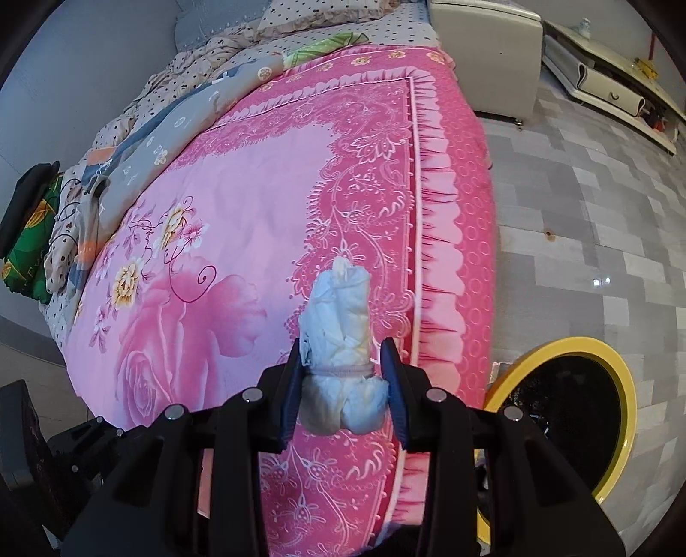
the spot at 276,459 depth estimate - 0.19 m.
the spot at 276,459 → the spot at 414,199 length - 0.30 m.
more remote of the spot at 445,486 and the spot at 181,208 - The spot at 181,208.
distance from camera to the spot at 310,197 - 0.31 m.
